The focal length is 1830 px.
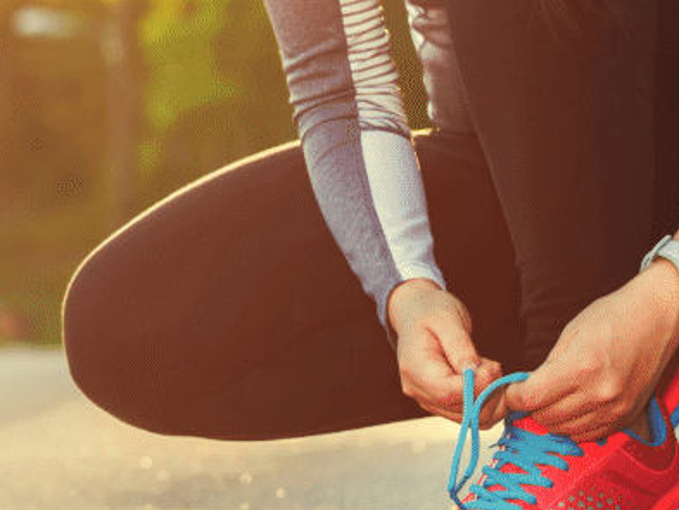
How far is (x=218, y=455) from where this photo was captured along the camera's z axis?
4.86m

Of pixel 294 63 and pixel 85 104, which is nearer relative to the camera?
pixel 294 63

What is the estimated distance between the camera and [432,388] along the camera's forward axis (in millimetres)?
2338

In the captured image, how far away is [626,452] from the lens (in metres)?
2.37

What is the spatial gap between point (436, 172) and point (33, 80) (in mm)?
48498

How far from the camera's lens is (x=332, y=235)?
2.83m

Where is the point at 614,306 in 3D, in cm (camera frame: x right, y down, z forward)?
(33, 6, 224)

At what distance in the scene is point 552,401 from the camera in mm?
2260

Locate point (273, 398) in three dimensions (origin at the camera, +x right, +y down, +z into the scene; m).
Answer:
(-0.11, 0.23, 2.93)

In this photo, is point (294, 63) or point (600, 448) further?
point (294, 63)

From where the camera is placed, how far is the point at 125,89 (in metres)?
30.9

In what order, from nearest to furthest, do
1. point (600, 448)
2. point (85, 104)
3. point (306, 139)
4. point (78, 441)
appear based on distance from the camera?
point (600, 448) → point (306, 139) → point (78, 441) → point (85, 104)

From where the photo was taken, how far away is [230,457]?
4800 millimetres

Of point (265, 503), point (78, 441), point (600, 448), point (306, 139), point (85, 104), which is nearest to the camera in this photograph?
point (600, 448)

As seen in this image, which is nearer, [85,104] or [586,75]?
[586,75]

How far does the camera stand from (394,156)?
268cm

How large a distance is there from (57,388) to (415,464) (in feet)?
14.5

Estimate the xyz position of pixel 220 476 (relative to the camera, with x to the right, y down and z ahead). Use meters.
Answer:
(-0.28, 0.51, 4.22)

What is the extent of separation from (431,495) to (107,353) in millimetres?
1055

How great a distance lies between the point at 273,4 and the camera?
2.78 metres

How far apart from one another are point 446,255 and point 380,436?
2570 millimetres

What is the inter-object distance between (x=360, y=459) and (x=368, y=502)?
0.96 m

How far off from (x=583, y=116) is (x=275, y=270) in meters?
0.66
